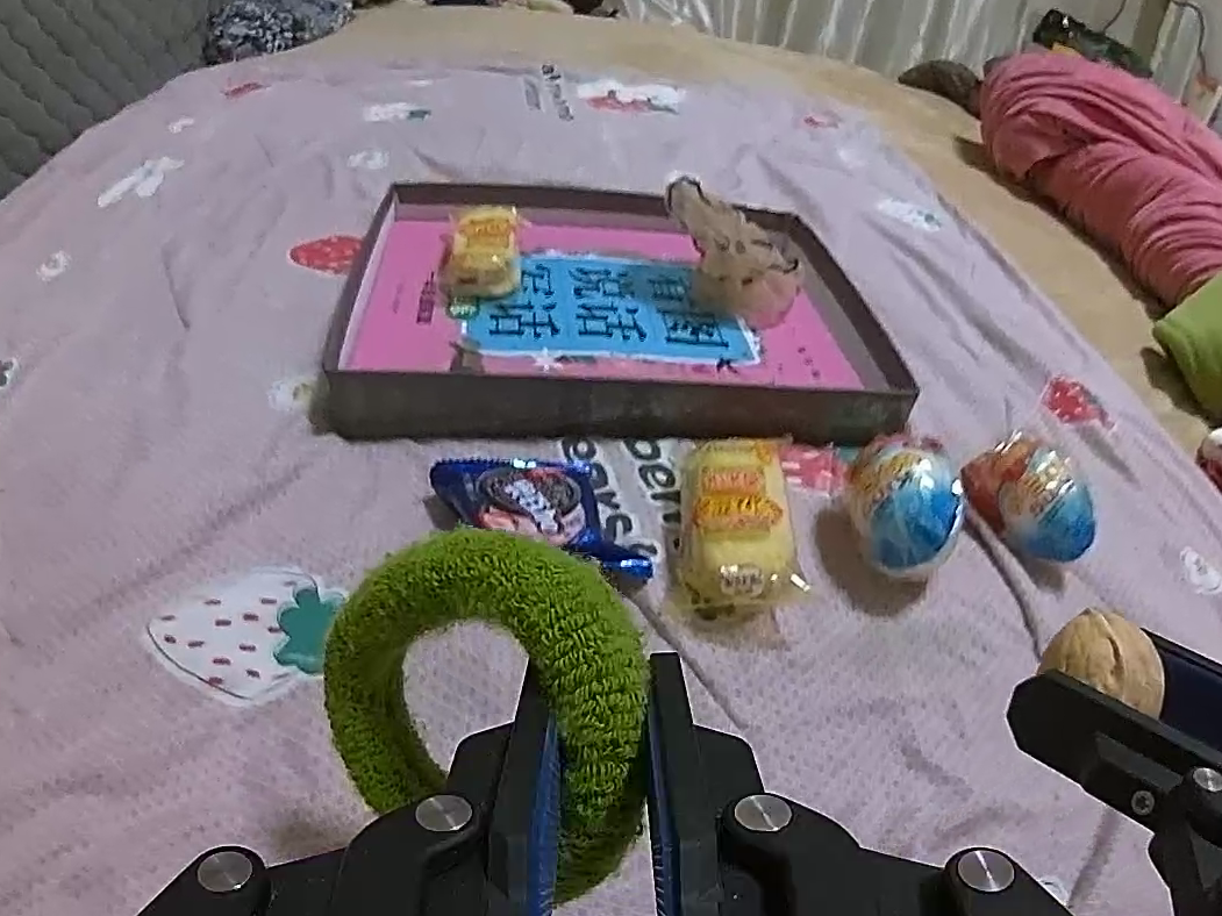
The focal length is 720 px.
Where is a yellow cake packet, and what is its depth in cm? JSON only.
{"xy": [728, 529], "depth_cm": 26.7}
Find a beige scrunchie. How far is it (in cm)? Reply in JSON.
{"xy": [740, 256], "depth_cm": 41.4}
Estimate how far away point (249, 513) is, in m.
0.269
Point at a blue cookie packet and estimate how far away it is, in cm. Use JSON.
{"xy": [536, 506], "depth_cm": 27.4}
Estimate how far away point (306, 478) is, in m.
0.291
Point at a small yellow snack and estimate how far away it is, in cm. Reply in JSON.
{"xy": [484, 250], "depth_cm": 41.3}
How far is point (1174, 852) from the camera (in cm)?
8.5
